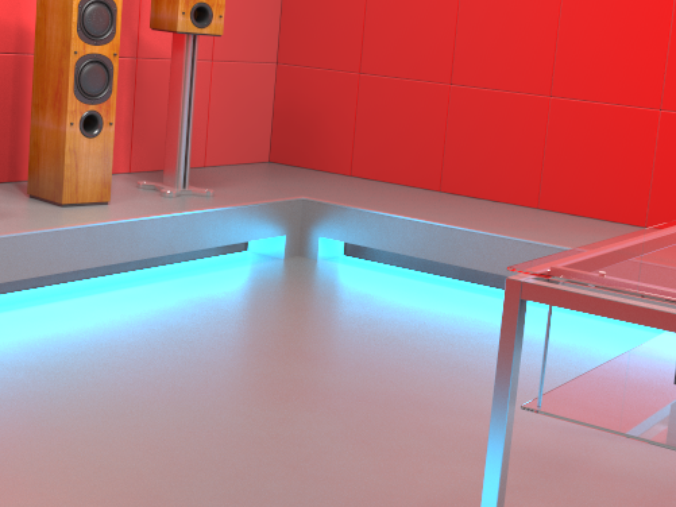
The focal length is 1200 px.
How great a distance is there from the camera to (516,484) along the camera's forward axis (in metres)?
2.71

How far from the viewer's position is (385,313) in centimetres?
419

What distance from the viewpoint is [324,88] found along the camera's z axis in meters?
5.84

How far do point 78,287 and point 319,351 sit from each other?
1.01 m

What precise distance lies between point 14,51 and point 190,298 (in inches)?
49.8

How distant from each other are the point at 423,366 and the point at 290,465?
0.95 meters

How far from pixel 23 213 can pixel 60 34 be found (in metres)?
0.65

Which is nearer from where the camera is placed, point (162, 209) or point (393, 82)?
point (162, 209)

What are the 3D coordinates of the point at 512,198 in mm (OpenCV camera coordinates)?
(782, -246, 5339)

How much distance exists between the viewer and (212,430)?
2.90 m

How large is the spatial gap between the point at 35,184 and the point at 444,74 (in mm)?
1999

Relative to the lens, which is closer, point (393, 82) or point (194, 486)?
point (194, 486)

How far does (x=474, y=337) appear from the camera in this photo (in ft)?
13.0

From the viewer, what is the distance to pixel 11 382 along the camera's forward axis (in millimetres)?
3131

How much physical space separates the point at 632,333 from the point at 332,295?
3.55 feet

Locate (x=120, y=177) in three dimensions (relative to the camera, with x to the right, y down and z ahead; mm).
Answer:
(-921, -325, 5119)

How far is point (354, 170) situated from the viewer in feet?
19.0

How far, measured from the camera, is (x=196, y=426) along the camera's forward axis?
2916 mm

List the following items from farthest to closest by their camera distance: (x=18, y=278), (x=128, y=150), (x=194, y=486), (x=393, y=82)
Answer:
(x=393, y=82) > (x=128, y=150) > (x=18, y=278) > (x=194, y=486)

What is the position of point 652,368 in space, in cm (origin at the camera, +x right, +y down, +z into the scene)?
(52, 19, 196)

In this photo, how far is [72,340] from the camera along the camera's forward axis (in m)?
3.55

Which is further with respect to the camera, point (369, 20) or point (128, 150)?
point (369, 20)

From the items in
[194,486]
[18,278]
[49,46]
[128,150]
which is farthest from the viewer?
[128,150]
